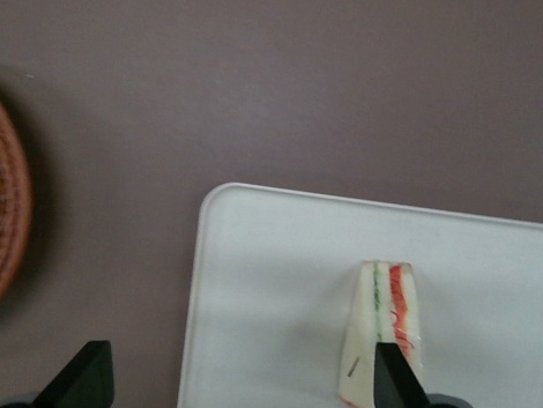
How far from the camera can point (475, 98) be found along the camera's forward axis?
0.42 metres

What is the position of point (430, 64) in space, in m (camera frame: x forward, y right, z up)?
(0.425, 0.152, 0.134)

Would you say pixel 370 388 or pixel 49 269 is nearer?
pixel 370 388

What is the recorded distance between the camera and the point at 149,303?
451 mm

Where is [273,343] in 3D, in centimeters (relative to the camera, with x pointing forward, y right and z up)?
(44.8, 0.2, -14.0)

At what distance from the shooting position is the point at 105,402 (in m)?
0.14

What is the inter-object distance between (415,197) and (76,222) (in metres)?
0.34

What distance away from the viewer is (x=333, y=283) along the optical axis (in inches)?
17.39

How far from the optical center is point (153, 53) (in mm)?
436

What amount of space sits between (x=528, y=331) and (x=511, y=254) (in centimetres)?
7.9

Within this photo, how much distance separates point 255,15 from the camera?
43.0 cm

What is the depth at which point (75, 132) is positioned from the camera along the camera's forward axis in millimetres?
443

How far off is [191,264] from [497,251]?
0.30 m

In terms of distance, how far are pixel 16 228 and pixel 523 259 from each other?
1.547 ft

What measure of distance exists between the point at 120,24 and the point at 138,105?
0.08 metres

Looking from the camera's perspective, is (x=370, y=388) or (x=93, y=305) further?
(x=93, y=305)

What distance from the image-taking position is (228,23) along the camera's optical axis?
43.2 centimetres

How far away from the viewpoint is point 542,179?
427 mm

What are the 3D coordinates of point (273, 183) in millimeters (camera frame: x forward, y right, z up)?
(439, 2, 20)

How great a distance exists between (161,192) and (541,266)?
0.38 m
